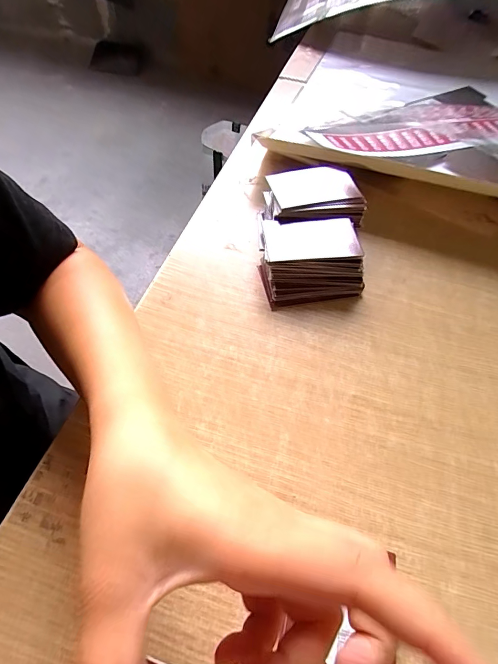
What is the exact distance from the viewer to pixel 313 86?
1.855 ft

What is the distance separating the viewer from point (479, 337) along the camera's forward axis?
0.324 meters

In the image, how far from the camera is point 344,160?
40.3 centimetres

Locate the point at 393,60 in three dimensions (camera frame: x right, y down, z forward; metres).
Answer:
(0.276, -0.518, 0.703)

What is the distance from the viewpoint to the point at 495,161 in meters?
0.467

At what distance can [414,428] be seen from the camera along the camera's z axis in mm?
274

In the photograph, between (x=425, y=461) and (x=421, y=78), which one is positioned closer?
(x=425, y=461)

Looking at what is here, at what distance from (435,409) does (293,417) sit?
0.111 meters

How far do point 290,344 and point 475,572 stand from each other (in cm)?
19.0

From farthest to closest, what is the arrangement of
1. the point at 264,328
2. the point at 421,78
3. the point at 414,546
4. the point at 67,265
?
the point at 421,78 → the point at 264,328 → the point at 67,265 → the point at 414,546

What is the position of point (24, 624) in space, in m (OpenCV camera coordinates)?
(-0.122, 0.159, 0.201)

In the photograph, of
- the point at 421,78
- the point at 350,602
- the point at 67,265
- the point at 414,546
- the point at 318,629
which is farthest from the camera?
the point at 421,78

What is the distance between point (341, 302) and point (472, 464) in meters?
0.160

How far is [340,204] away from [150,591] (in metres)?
0.333

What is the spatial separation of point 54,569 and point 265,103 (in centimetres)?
59.3

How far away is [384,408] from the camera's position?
0.281 m

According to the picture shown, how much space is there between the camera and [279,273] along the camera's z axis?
329 mm

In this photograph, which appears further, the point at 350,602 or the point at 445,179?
the point at 445,179

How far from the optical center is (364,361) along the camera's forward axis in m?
0.303

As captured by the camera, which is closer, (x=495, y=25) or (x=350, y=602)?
(x=350, y=602)

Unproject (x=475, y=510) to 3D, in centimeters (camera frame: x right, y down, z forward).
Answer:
(15.0, 11.8, 24.4)

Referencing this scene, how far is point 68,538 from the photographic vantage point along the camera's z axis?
0.224 m

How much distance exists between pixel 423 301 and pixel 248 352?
17.3 cm
